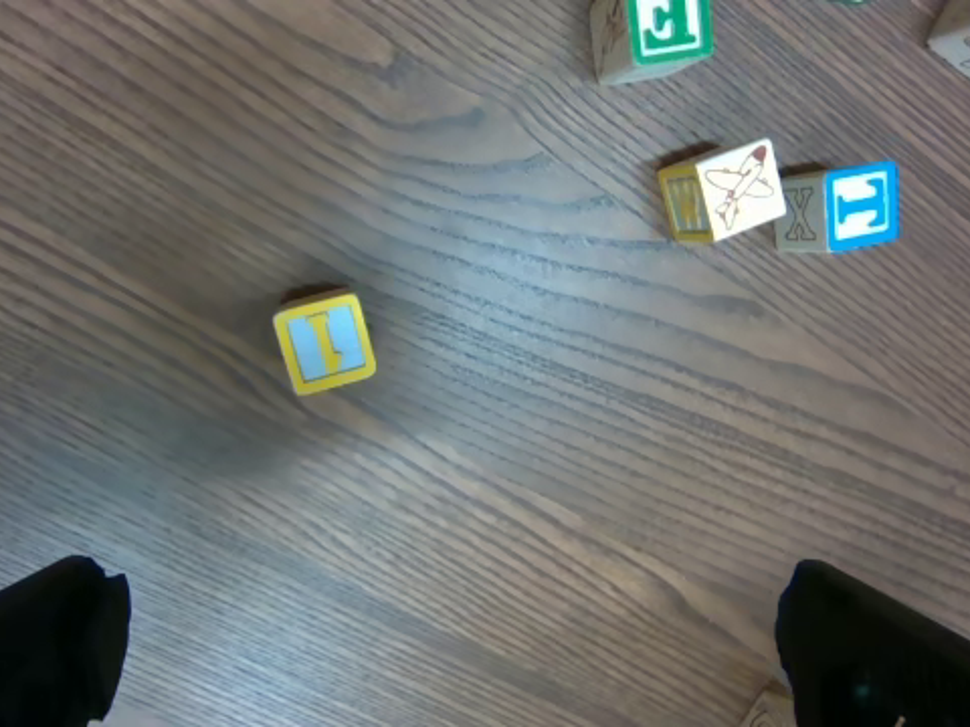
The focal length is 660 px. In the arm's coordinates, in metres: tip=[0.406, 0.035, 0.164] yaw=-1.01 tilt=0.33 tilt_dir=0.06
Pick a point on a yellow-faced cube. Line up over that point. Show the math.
Yellow-faced cube: at (320, 326)
Spot straight below the gripper: (357, 379)
Gap right in the picture ~ -0.014 m
Gap up in the picture ~ 0.025 m
Picture right, in the arm's axes = (cos(yaw), sin(yaw)) = (cos(-1.01), sin(-1.01)) = (0.532, -0.847)
Picture up, in the arm's axes = (-sin(yaw), cos(yaw)) = (0.847, 0.532)
Move = gap right * picture right + gap up * picture up = -0.014 * (0.532, -0.847) + 0.025 * (0.847, 0.532) = (0.014, 0.025) m
New position = tip + move = (0.406, 0.035) + (0.014, 0.025) = (0.420, 0.060) m
Distance to move = sqrt(0.014**2 + 0.025**2) = 0.029 m
Lined up before moving (within 0.02 m)? 0.029 >= 0.02, so no
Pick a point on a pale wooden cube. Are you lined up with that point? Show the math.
Pale wooden cube: at (653, 33)
Spot straight below the gripper: (357, 379)
Gap right in the picture ~ 0.100 m
Gap up in the picture ~ 0.125 m
Picture right, in the arm's axes = (cos(yaw), sin(yaw)) = (cos(-1.01), sin(-1.01)) = (0.532, -0.847)
Picture up, in the arm's axes = (-sin(yaw), cos(yaw)) = (0.847, 0.532)
Move = gap right * picture right + gap up * picture up = 0.100 * (0.532, -0.847) + 0.125 * (0.847, 0.532) = (0.159, -0.018) m
New position = tip + move = (0.406, 0.035) + (0.159, -0.018) = (0.565, 0.017) m
Distance to move = sqrt(0.159**2 + (-0.018)**2) = 0.160 m
Lined up (within 0.02 m)? 0.160 >= 0.02, so no
